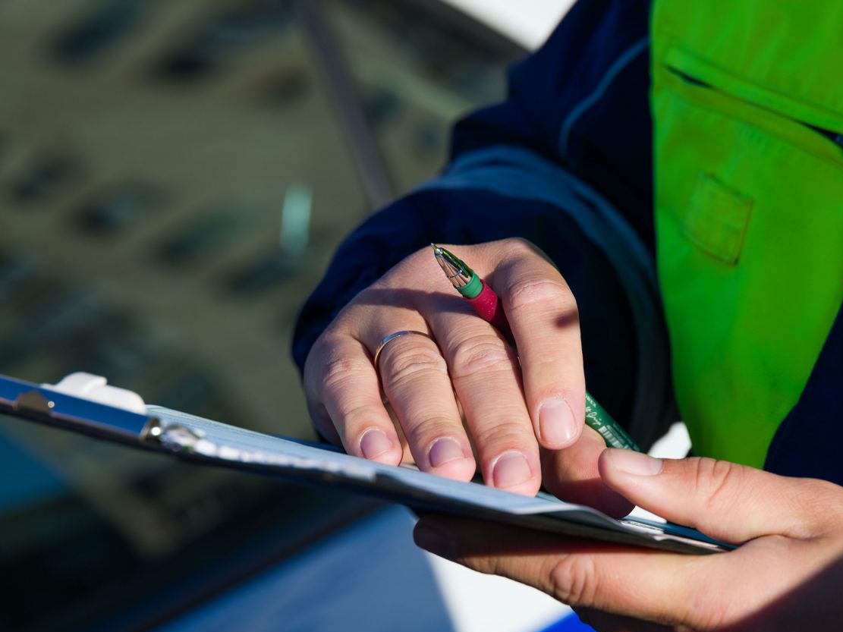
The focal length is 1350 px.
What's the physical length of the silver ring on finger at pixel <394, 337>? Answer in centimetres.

1.8

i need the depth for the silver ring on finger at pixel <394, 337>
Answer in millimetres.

481

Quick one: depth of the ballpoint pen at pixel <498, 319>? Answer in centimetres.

48.8

